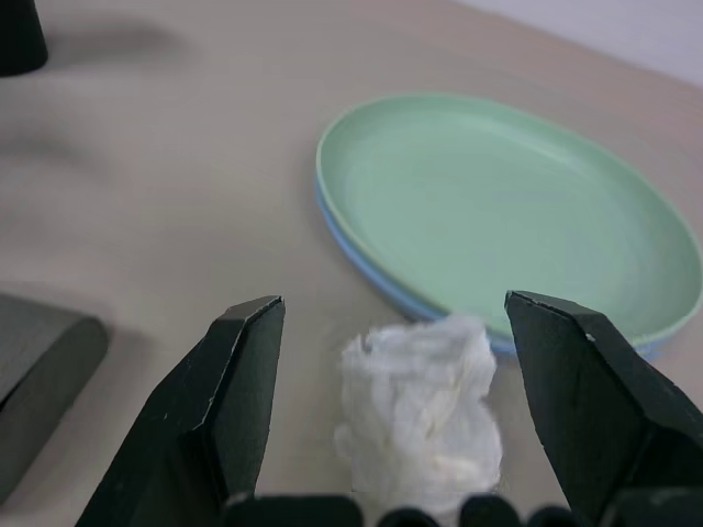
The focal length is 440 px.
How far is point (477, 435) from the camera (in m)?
0.12
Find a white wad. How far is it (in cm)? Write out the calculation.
Pixel: (423, 412)
Edges: (335, 430), (494, 417)
Span in the image = √((494 − 335)² + (430 − 417)²) = 160 px
Real span ≈ 4.5 cm
Depth = focal length × real span ÷ span in the image = 440 × 4.5 ÷ 160 = 12.4 cm
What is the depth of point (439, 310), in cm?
15.9
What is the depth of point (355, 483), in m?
0.12
